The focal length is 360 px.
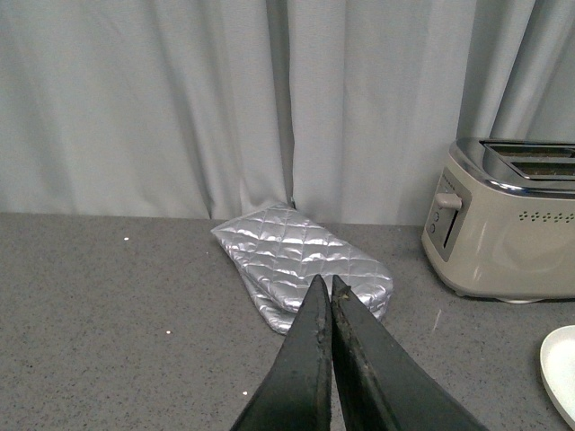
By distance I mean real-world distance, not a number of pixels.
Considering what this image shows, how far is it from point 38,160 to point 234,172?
335 millimetres

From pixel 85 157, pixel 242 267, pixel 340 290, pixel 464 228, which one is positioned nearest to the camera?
pixel 340 290

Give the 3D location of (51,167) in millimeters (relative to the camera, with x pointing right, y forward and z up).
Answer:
(-407, 615, 92)

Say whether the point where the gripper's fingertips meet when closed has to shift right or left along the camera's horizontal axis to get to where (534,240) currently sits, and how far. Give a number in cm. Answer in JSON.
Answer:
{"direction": "right", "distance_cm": 28.8}

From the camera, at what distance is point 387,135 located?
1.879 ft

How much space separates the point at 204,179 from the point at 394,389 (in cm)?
60.4

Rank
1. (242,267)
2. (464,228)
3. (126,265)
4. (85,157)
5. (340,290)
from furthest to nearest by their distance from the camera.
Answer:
(85,157) > (126,265) > (242,267) > (464,228) > (340,290)

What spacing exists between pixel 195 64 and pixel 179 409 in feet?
1.478

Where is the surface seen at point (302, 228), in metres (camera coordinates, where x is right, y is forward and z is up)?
(0.024, 0.574, -0.012)

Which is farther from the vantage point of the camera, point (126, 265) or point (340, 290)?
point (126, 265)

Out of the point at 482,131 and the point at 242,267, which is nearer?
the point at 242,267

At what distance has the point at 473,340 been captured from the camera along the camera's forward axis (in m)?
0.446

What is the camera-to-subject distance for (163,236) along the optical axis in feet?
2.010

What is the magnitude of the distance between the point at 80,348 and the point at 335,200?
0.434m

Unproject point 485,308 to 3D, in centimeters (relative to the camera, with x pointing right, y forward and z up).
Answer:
(27.6, 49.4, -12.2)

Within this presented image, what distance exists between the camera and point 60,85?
536 mm

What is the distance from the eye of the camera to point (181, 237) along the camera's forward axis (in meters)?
0.612

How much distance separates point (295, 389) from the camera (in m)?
0.061

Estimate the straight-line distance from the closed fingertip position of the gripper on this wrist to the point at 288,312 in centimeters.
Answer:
35.9

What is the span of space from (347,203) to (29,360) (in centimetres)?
50.7

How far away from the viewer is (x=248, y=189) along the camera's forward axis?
625mm

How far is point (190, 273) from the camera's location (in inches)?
21.14

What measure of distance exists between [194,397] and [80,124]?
0.457 metres

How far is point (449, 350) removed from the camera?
1.417 ft

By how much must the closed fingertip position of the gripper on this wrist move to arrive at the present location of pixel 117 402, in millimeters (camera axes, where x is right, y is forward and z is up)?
(-183, 260, -167)

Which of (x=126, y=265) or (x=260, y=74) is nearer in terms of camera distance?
(x=260, y=74)

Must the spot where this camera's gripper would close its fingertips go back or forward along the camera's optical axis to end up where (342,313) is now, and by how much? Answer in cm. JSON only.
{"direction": "back", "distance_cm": 2.1}
